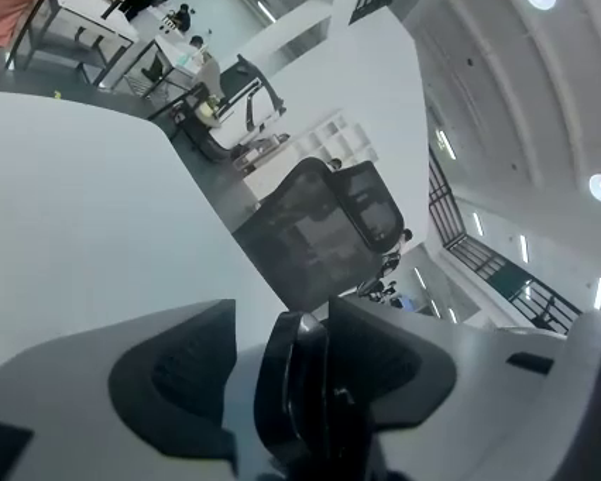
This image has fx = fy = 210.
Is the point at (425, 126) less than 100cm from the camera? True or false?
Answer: False
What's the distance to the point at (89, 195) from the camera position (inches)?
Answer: The depth is 8.0in.
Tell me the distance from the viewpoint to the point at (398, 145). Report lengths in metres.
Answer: 3.177m, roughly.
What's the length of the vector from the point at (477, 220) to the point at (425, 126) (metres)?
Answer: Just about 5.843m.
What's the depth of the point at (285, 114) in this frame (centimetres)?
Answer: Estimated at 300.3cm.
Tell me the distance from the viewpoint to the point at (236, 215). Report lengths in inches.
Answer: Close to 90.1in.
